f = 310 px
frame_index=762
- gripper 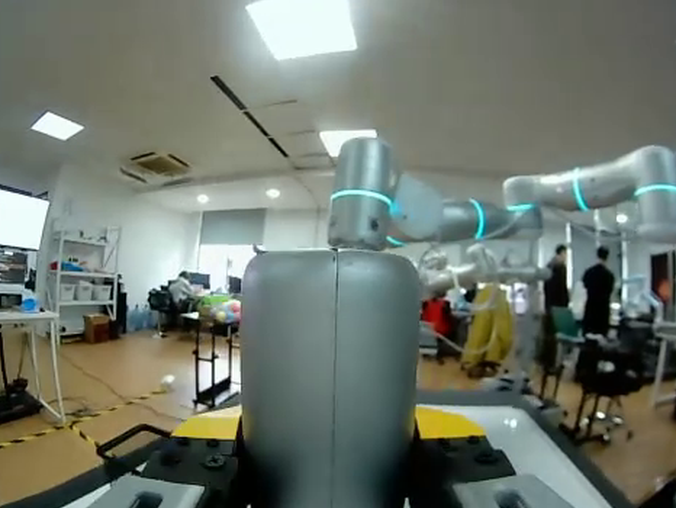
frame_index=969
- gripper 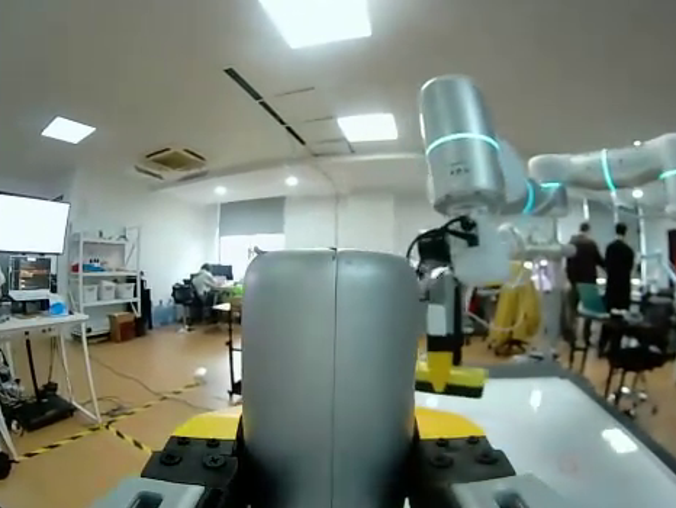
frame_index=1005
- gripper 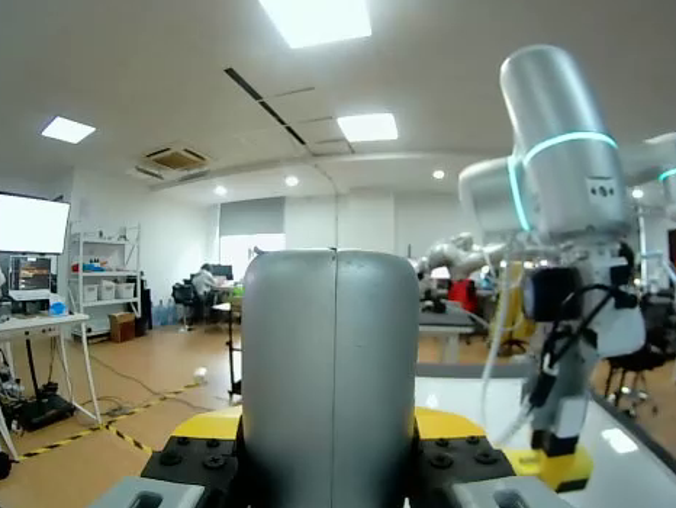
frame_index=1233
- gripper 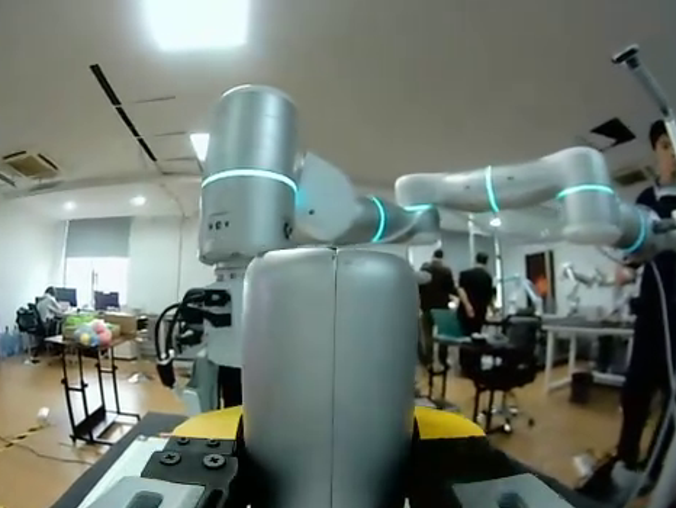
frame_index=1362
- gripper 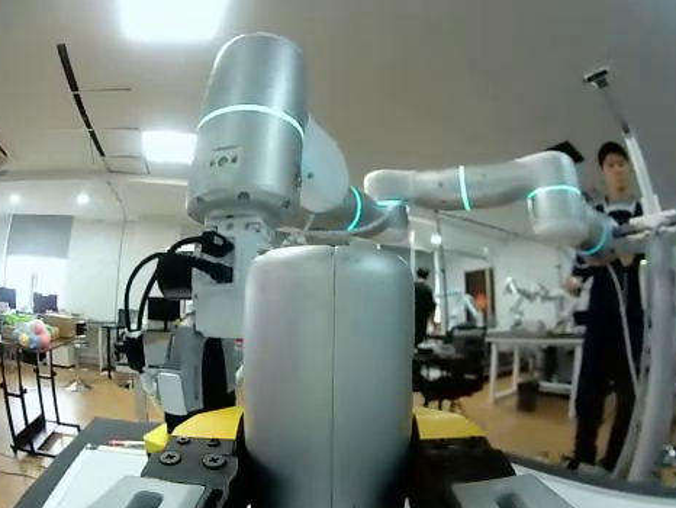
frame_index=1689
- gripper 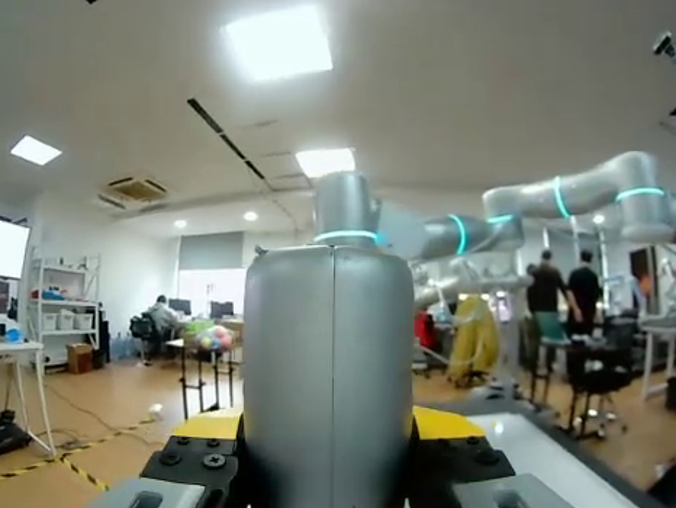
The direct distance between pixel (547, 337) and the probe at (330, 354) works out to 2.7 metres.
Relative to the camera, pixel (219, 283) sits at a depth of 5.2 metres.
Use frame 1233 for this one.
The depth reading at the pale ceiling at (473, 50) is 1.6 metres.
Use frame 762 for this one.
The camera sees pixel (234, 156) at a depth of 3.7 metres.
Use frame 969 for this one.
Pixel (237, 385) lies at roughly 2.2 metres from the camera.
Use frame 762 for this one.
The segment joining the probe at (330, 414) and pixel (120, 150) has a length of 4.3 metres.
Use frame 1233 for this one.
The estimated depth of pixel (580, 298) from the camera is 2.9 metres.
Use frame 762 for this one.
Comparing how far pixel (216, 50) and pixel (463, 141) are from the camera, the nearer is pixel (216, 50).
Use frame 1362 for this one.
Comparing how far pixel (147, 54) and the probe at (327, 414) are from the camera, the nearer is the probe at (327, 414).
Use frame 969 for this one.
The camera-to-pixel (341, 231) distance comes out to 5.2 metres.
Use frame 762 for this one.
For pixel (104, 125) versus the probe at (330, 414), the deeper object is pixel (104, 125).
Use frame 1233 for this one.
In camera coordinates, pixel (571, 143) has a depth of 2.5 metres.
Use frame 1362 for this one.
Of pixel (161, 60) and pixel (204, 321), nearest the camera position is pixel (204, 321).
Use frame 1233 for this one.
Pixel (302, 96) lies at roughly 2.3 metres from the camera.
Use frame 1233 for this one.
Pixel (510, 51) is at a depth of 1.6 metres.
